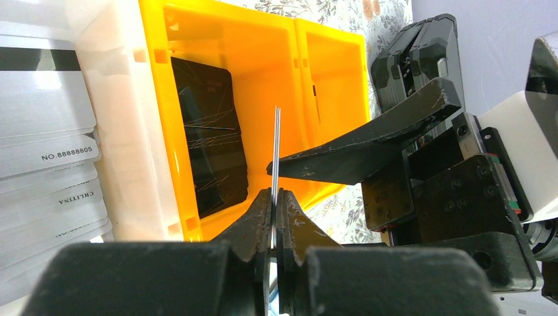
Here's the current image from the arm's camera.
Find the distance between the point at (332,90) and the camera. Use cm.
33
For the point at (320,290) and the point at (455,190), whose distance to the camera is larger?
point at (455,190)
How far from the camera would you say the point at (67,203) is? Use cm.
18
